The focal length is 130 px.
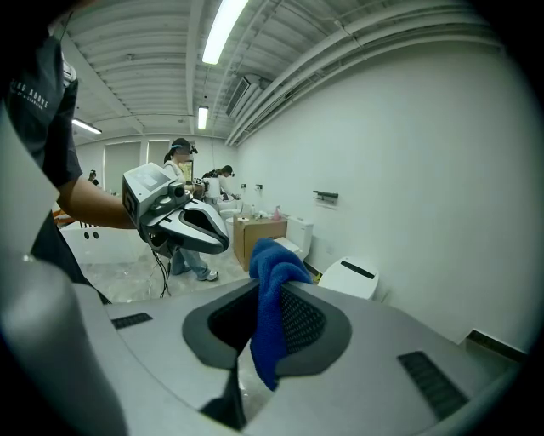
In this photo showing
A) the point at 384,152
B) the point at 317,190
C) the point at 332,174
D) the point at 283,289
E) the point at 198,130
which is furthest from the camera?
the point at 198,130

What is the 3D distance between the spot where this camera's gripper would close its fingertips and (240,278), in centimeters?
160.6

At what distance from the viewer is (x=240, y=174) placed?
4.33 metres

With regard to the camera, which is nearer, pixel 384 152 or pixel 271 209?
pixel 384 152

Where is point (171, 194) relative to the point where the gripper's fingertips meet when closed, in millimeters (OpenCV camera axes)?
(-148, -90, 61)

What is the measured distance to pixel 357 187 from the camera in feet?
3.69

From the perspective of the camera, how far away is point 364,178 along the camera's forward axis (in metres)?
1.05

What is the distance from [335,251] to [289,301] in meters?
1.54

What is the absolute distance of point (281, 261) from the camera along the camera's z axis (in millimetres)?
100

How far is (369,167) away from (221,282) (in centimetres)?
202.0

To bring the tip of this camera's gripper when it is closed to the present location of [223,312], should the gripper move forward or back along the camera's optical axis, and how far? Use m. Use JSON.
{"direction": "back", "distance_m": 0.048}

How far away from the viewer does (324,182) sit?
147.3cm

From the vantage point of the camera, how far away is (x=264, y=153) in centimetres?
272.4

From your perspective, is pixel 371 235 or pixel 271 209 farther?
pixel 271 209

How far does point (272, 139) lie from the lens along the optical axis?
2.42 m

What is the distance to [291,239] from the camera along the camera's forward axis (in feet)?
5.54

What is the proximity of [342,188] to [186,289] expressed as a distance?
209.3 centimetres

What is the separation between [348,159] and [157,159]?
17.118 ft

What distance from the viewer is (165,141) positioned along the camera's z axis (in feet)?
10.55

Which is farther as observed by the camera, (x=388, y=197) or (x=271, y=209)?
(x=271, y=209)

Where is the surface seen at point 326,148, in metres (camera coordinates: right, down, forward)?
(0.677, -0.852, 1.386)

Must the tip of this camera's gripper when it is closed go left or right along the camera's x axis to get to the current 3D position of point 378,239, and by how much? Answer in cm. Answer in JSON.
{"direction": "right", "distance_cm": 98.7}

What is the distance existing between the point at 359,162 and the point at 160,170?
4.831 ft

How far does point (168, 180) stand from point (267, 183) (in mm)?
2624

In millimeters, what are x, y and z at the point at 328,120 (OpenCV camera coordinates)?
(708, -1213, 1289)

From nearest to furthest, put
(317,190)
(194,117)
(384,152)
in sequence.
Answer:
(384,152), (317,190), (194,117)

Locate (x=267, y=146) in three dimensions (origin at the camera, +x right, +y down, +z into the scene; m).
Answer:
(-0.090, -1.601, 2.625)
